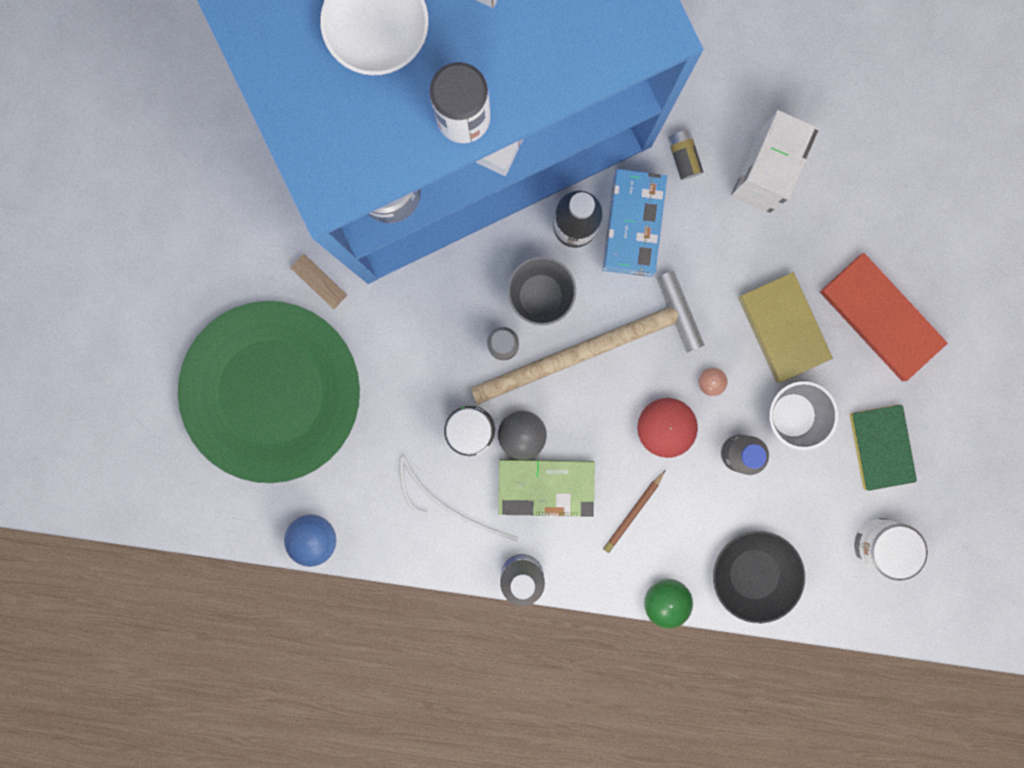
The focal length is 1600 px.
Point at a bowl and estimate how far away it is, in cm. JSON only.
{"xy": [759, 577], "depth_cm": 216.7}
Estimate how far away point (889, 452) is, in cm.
214.8
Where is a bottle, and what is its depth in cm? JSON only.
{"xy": [503, 343], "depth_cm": 206.2}
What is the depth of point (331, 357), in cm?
216.3
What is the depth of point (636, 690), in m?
2.991
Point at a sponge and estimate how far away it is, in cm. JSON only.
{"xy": [883, 447], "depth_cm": 214.8}
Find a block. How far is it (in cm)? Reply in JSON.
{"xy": [318, 281], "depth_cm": 216.2}
